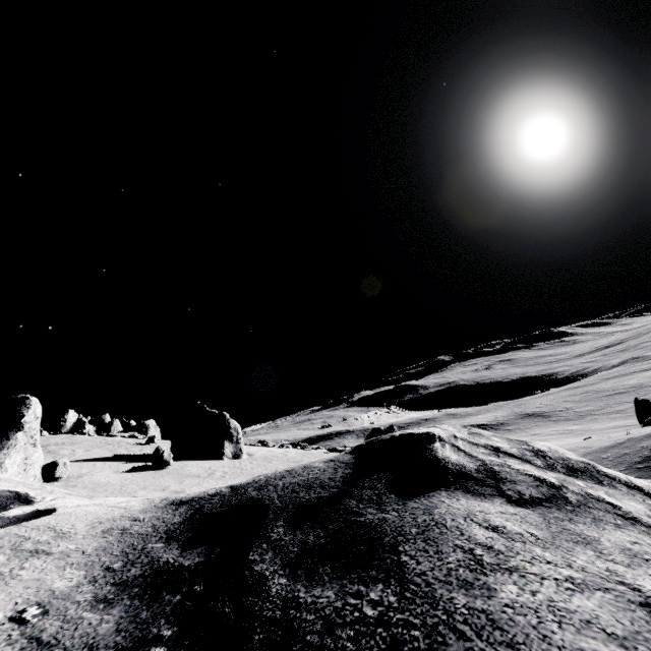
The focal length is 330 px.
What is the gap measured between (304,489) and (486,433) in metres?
3.23

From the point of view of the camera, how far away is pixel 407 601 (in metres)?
2.36

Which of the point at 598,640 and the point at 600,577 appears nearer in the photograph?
the point at 598,640

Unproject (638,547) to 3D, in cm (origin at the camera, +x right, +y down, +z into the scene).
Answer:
(278, 197, 289)

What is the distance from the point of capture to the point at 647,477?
637cm

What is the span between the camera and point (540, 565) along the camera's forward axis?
2.58m

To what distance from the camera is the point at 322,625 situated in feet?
7.71

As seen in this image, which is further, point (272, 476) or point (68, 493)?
point (68, 493)

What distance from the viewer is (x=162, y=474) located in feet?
35.9

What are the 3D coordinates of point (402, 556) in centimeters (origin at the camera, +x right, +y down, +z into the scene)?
(66, 198, 279)

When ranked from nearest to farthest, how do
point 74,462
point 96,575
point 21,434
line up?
point 96,575 → point 21,434 → point 74,462

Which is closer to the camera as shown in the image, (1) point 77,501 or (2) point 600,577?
(2) point 600,577

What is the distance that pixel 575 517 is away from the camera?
10.8 feet

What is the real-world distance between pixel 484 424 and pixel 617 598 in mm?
67410

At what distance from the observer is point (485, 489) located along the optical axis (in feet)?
12.1

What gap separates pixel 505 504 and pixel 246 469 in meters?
10.8

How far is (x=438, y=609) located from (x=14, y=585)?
421cm

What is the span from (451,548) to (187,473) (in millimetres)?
10873

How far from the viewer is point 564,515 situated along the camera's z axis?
10.8ft

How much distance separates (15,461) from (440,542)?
34.9ft

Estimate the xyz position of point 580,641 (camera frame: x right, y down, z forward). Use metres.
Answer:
(1.52, 1.89, 1.94)

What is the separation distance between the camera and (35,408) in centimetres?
904

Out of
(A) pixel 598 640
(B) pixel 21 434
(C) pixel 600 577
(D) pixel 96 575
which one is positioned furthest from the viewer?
(B) pixel 21 434
